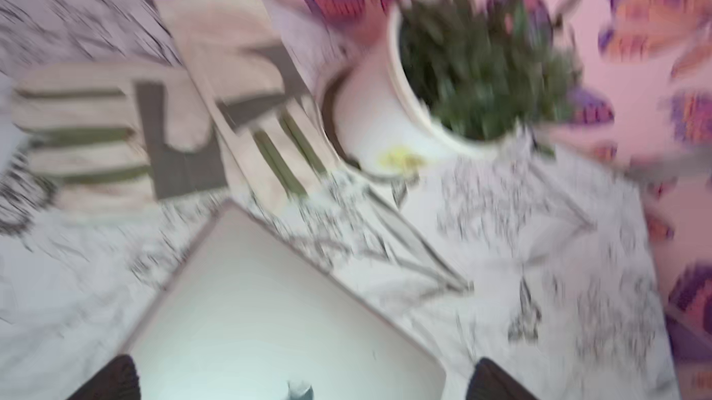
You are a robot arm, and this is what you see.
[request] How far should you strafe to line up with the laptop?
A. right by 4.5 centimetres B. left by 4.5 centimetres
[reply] B. left by 4.5 centimetres
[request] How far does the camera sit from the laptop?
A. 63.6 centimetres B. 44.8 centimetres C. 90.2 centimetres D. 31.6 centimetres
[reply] D. 31.6 centimetres
